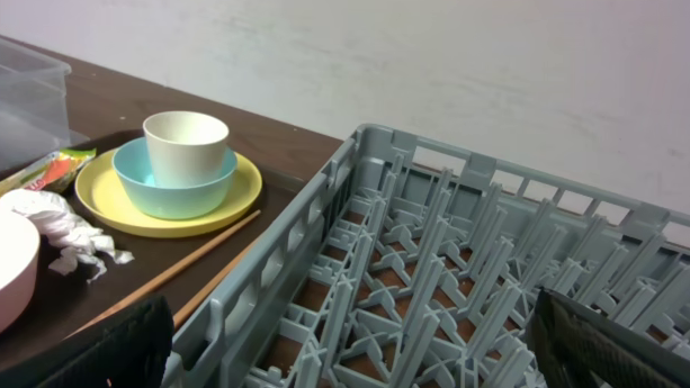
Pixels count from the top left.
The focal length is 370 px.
- Work out how far point (463, 300) is from the camera's viewpoint. (in mm) A rough figure will do.
- 336 mm
- i need the depth for point (507, 114)
(in mm) A rough figure will do.
- 536 mm
- Identify whichever of point (441, 28) and point (238, 315) lies farther from the camera.
- point (441, 28)
- So which is further, point (397, 370) or point (207, 164)?
- point (207, 164)
- In three-dimensional space, how far apart are point (441, 28) and point (397, 370)? (in mm) A rough figure will do.
- 459 mm
